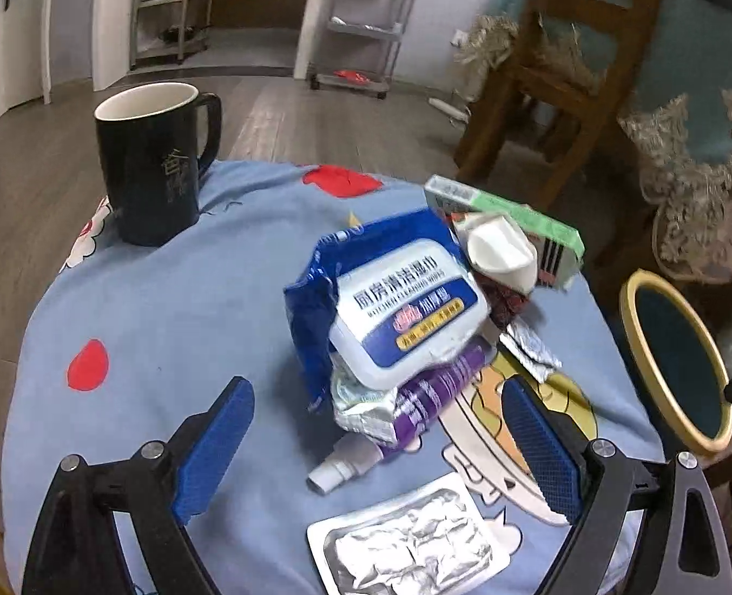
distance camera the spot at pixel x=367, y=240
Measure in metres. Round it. 0.18 metres.
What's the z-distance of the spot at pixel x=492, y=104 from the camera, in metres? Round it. I'd estimate 0.76 metres.
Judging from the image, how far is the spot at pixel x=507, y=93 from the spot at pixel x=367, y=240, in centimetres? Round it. 80 centimetres
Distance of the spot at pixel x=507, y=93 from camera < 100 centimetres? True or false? true
